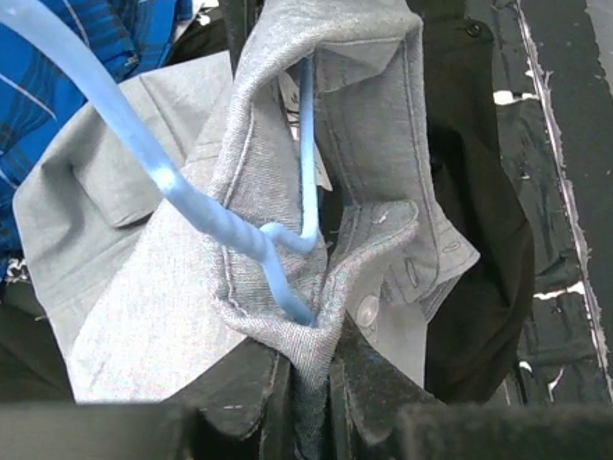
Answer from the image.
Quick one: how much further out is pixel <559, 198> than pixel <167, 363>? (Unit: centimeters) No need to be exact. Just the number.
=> 15
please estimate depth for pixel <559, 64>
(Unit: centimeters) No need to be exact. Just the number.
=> 45
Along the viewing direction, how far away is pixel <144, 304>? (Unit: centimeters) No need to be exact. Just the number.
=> 30
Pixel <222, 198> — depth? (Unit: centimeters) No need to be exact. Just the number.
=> 11
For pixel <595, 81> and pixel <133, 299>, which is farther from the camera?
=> pixel <595, 81>
